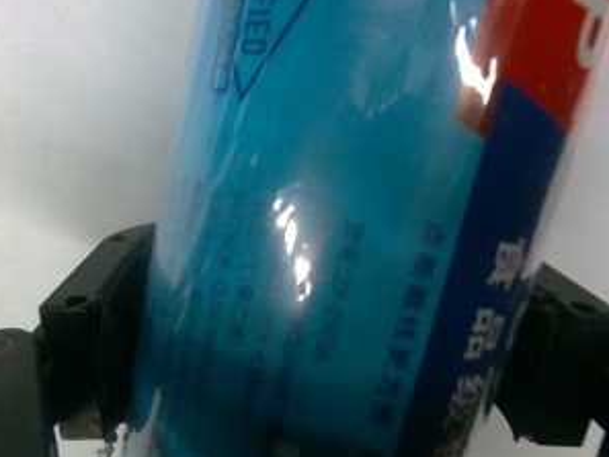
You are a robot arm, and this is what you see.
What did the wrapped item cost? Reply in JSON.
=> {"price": null, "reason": "can't tell from the photo"}
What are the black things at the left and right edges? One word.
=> Gripper
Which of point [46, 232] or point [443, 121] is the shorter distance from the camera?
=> Point [443, 121]
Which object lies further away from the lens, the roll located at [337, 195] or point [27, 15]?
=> Point [27, 15]
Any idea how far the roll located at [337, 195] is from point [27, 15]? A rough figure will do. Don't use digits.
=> Nine centimetres
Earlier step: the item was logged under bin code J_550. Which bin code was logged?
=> The item was logged under bin code J_550.
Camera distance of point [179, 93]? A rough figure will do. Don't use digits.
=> Ten centimetres
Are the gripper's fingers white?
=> No, the gripper's fingers are black.
